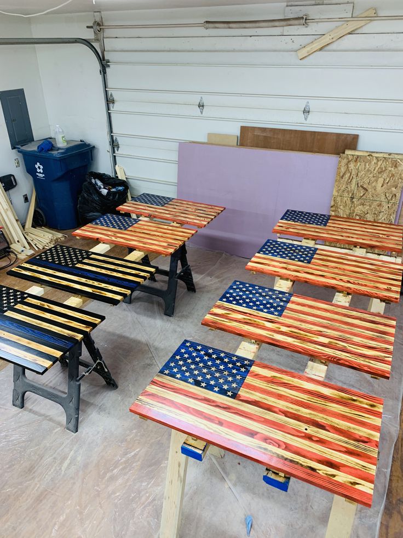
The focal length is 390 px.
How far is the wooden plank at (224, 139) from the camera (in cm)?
480.5
